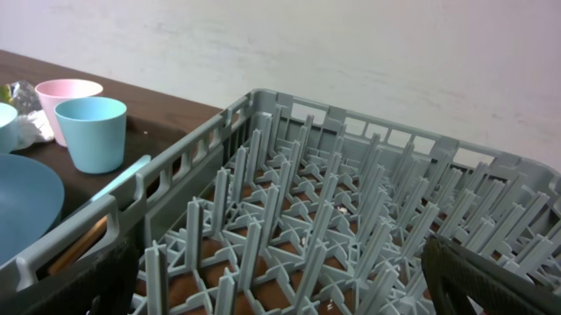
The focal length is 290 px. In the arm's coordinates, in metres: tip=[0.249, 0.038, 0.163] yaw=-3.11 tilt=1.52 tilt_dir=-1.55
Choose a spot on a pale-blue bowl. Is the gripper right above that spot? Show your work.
Pale-blue bowl: pixel (31, 188)
Spot straight below the gripper: below the picture
Gap right in the picture: about -0.239 m
Gap up in the picture: about 0.173 m
Picture right, in the arm's axes = (cos(yaw), sin(yaw)) = (cos(-3.11), sin(-3.11)) = (-1.000, -0.032)
Picture up, in the arm's axes = (-sin(yaw), cos(yaw)) = (0.032, -1.000)
Move = gap right * picture right + gap up * picture up = -0.239 * (-1.000, -0.032) + 0.173 * (0.032, -1.000) = (0.245, -0.165) m
Target = tip + move = (0.249, 0.038) + (0.245, -0.165) = (0.494, -0.127) m
Length of the move = sqrt(0.245^2 + (-0.165)^2) = 0.295 m
Lined up (within 0.02 m)? 0.295 >= 0.02, so no
